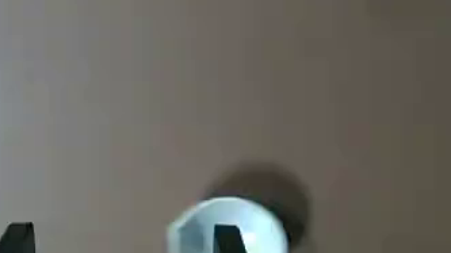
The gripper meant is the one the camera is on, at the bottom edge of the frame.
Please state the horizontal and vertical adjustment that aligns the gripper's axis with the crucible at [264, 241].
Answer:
7.4 centimetres to the right / 7.2 centimetres down
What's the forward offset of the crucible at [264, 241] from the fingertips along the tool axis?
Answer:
15.4 centimetres
